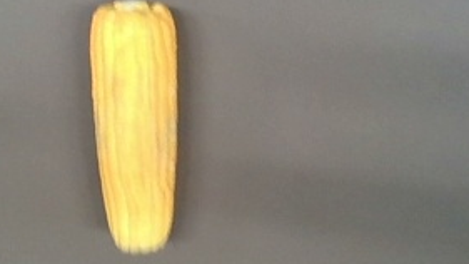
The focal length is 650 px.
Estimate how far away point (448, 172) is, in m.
0.412
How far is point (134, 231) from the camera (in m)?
0.397
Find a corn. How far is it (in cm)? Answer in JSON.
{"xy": [132, 30], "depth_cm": 36.4}
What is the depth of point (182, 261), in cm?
43.8
